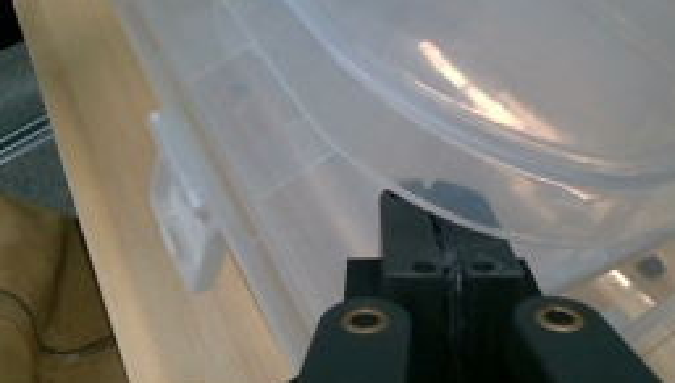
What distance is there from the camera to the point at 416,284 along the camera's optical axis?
0.079 metres

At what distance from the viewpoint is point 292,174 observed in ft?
1.060

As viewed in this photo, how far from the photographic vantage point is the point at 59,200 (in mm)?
1283

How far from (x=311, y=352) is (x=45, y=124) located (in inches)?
61.22

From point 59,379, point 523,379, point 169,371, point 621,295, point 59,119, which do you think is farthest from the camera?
point 59,119

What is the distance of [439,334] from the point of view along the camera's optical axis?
3.14 inches

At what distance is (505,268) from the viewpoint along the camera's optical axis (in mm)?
80

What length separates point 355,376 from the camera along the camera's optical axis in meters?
0.061

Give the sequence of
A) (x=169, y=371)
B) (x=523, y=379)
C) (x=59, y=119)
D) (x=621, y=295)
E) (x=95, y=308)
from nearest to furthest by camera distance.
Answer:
(x=523, y=379) → (x=621, y=295) → (x=169, y=371) → (x=95, y=308) → (x=59, y=119)

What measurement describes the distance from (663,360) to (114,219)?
313mm

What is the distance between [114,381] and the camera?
0.325m

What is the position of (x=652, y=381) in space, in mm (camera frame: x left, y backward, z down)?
(-32, -56, 20)

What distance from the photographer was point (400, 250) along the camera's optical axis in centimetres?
8.6

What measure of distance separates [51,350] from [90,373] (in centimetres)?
2.8

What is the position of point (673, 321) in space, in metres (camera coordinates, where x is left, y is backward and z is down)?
(-0.152, -0.247, 0.059)

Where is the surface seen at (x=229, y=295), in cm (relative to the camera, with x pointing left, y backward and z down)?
(5.7, -31.4, 5.6)

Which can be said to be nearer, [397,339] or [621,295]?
[397,339]

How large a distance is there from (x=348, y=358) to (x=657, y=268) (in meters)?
0.249

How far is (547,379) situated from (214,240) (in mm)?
202

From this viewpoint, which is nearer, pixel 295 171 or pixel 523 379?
pixel 523 379

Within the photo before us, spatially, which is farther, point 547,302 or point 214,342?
point 214,342

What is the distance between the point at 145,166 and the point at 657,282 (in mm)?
309

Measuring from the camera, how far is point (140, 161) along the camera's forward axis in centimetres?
38.7
